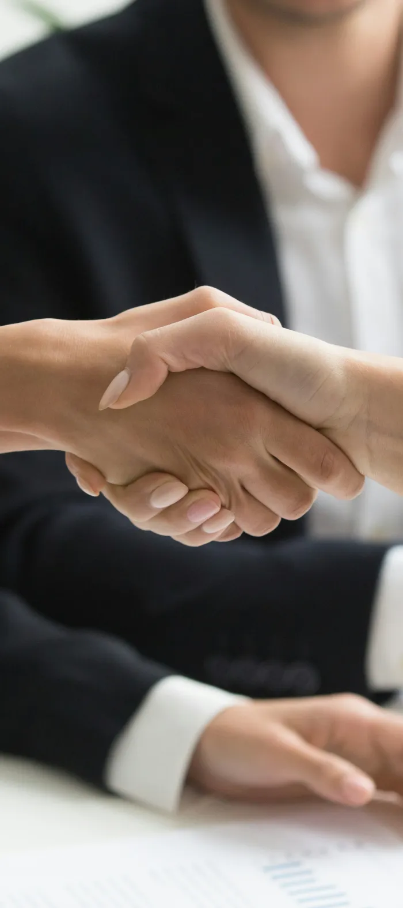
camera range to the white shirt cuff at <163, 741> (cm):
80.5
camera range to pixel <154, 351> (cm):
73.8
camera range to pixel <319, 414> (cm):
77.0
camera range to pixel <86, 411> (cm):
77.1
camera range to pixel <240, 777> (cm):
78.0
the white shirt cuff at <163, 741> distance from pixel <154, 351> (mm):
222
